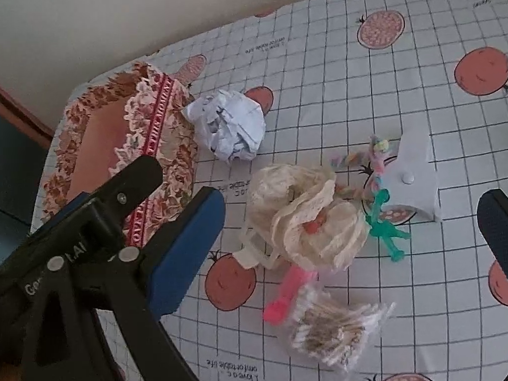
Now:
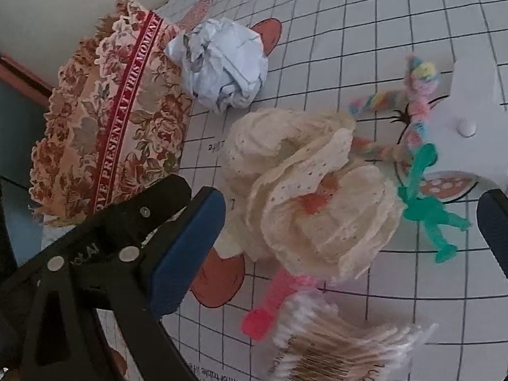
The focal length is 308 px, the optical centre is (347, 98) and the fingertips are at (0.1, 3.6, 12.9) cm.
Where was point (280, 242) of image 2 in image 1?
[295, 251]
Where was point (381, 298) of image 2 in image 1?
[357, 288]
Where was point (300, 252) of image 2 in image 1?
[308, 257]
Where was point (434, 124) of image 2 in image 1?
[387, 176]
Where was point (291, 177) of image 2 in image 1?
[301, 210]
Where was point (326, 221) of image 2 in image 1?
[323, 237]
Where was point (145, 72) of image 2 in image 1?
[164, 126]
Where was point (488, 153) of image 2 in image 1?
[422, 193]
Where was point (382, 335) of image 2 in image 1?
[362, 308]
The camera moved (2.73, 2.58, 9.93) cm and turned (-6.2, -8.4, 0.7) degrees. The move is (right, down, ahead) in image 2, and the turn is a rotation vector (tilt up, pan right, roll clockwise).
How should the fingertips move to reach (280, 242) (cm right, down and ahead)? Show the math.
Match in image 1: (295, 251)
Lens distortion: noticeable, but triangulation still works here
With the camera's turn undone = (295, 251) rotated by (6.2, 8.4, -0.7) degrees = (344, 210)
Disparity in x = 344 − 280 = 64 px
Pixels from centre = 344 − 347 = -3 px
Depth = (focal length × move right − pixels from centre × move ahead) / disparity = (308 × 2.73 − (-3) × 9.93) / 64 = (840.84 − (-29.79)) / 64 = 870.63 / 64 = 13.6 cm
Right of the camera ≈ -3.3 cm
Down from the camera ≈ 7.0 cm
From the fingertips = (right, down, depth) − fingertips = (-3.3, 7.0, 13.6) − (0.1, 3.6, 12.9) = (-3.4, 3.4, 0.7) cm
Between the fingers? no
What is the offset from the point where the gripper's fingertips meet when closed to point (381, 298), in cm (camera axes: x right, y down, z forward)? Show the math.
Match in image 1: (357, 288)
Lens distortion: too large to triangulate
Depth ≈ 15.4 cm
Right of the camera ≈ 2.0 cm
Down from the camera ≈ 11.9 cm
From the fingertips = (right, down, depth) − fingertips = (2.0, 11.9, 15.4) − (0.1, 3.6, 12.9) = (1.9, 8.3, 2.5) cm
Between the fingers? no
